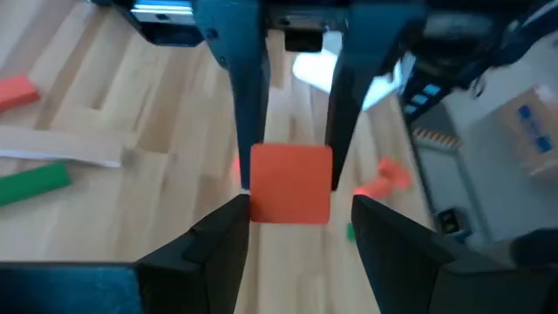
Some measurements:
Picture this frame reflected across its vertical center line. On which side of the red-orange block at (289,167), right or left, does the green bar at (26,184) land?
Right
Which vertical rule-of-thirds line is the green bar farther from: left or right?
Right
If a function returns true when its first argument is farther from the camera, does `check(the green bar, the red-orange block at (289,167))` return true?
Yes
